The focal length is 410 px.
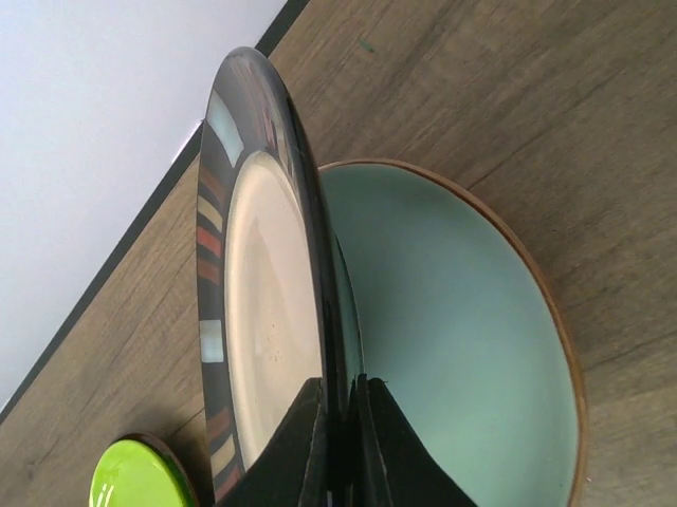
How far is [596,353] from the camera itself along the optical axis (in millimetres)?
169

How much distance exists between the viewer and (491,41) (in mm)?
198

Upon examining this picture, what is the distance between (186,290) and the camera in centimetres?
33.2

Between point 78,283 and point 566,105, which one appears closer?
point 566,105

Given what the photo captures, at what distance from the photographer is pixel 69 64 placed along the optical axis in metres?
0.267

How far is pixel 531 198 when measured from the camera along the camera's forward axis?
0.186 meters

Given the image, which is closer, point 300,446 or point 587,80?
point 300,446

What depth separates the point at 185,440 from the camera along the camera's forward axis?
1.068 ft

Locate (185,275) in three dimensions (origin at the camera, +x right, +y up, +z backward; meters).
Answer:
(-0.122, -0.018, -0.334)

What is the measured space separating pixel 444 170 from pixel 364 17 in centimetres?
11.0

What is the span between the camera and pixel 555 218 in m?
0.180

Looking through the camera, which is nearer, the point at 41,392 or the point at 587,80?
the point at 587,80

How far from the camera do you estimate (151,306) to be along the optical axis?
361 millimetres

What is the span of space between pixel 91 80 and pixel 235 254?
7.08 inches

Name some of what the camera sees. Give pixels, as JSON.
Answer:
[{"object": "mint plate", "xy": [455, 350]}]

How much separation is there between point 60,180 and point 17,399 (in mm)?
397

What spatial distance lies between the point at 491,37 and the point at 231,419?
0.781ft

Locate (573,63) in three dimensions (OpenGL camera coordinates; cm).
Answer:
(10.3, 8.3, -17.7)
